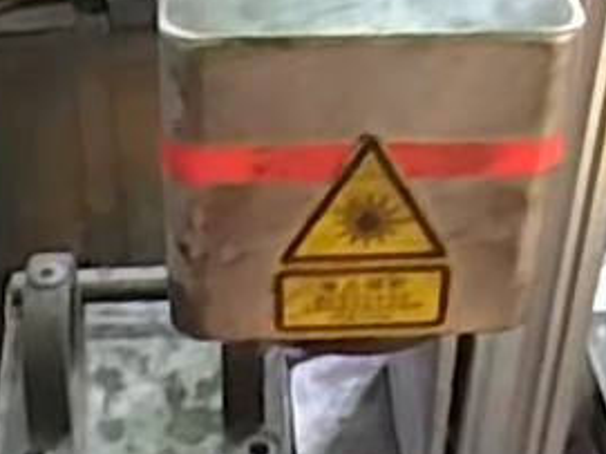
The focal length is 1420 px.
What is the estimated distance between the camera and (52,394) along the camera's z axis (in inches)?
30.98

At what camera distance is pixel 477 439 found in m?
0.72

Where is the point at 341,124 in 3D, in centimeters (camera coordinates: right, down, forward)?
(0.9, -2.4, 33.5)

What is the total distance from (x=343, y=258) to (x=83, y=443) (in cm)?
48.7

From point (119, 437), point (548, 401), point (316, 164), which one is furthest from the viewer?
point (119, 437)

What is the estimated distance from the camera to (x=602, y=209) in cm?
62.3

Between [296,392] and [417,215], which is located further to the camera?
[296,392]

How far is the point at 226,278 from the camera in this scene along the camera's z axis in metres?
0.37

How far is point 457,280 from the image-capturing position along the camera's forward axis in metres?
0.37

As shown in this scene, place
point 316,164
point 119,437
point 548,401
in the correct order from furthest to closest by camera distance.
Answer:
1. point 119,437
2. point 548,401
3. point 316,164

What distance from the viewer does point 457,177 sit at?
1.132 ft

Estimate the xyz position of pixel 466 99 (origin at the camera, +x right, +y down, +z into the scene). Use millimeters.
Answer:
(38, -30, 332)

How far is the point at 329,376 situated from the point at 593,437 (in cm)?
15.8

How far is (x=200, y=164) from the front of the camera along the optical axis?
33.9 cm

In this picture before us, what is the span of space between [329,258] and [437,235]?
2.8 cm

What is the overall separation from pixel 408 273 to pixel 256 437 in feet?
1.49

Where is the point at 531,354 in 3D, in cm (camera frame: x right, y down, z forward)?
(11.0, 6.1, 68.5)

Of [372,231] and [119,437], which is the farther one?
[119,437]

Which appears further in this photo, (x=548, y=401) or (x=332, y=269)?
(x=548, y=401)

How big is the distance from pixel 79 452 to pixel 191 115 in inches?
20.19

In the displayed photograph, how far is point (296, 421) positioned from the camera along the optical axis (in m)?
0.81

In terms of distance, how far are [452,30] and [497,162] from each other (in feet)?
0.12

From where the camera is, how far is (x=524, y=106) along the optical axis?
332mm
